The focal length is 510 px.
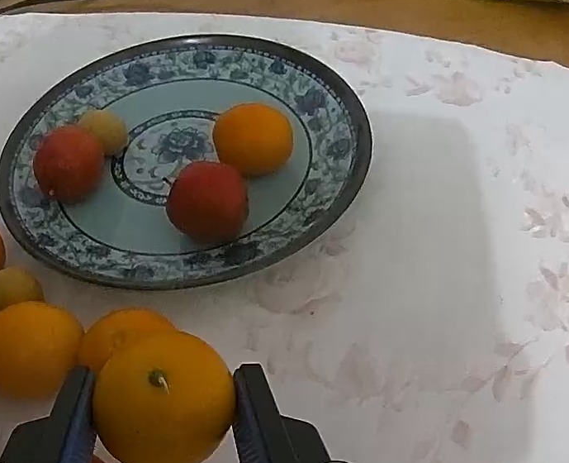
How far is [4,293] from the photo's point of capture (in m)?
0.168

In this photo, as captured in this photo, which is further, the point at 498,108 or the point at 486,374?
the point at 498,108

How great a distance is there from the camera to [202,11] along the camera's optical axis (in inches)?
14.10

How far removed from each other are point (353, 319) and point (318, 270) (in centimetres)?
2.5

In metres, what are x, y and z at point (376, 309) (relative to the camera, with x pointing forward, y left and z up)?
(0.189, -0.035, -0.029)

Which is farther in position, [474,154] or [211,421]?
[474,154]

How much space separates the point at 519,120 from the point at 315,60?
119 mm

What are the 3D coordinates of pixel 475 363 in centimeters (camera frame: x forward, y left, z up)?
(17.4, -7.2, -4.6)

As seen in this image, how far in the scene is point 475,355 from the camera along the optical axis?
17.6cm

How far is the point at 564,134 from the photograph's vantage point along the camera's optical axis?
254mm

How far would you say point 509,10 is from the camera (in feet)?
1.205

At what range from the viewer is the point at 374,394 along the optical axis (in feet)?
0.550

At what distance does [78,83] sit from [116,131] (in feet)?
0.192

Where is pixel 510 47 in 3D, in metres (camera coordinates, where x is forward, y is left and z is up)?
(0.327, -0.170, 0.130)

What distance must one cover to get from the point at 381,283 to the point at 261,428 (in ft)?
0.373

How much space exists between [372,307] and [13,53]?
12.46 inches

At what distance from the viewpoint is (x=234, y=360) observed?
0.175 meters

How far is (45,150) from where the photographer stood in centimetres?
20.3

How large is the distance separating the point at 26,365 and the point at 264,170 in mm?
125

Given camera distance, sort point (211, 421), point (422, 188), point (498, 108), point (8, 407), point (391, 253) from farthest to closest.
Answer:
point (498, 108) > point (422, 188) > point (391, 253) > point (8, 407) > point (211, 421)

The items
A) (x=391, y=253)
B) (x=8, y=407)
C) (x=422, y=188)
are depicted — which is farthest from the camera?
(x=422, y=188)

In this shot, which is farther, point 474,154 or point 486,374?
point 474,154

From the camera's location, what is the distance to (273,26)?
1.095 feet
